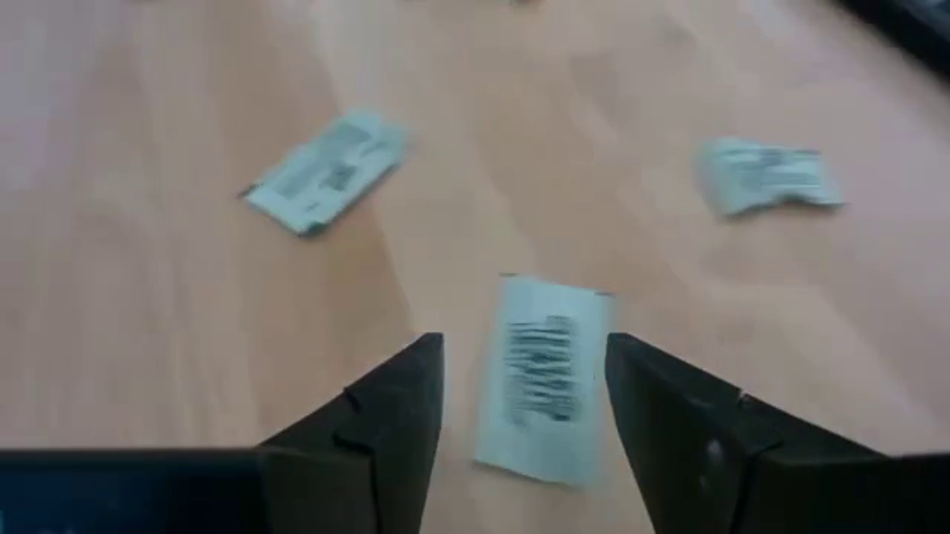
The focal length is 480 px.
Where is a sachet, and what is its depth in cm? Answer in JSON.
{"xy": [544, 374], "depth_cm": 14.2}
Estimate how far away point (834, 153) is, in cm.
21.2
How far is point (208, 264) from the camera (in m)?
0.153
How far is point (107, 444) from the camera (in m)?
0.122
